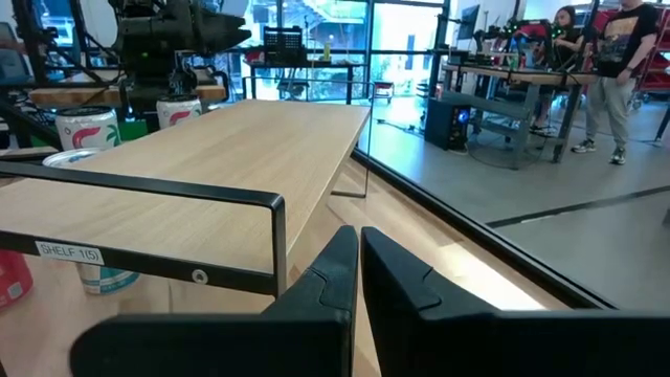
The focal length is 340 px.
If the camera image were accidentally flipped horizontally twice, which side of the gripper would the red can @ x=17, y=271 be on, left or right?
left
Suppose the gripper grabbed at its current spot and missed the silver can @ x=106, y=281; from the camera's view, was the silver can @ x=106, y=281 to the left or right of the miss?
left
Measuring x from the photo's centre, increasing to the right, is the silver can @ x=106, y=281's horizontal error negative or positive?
negative
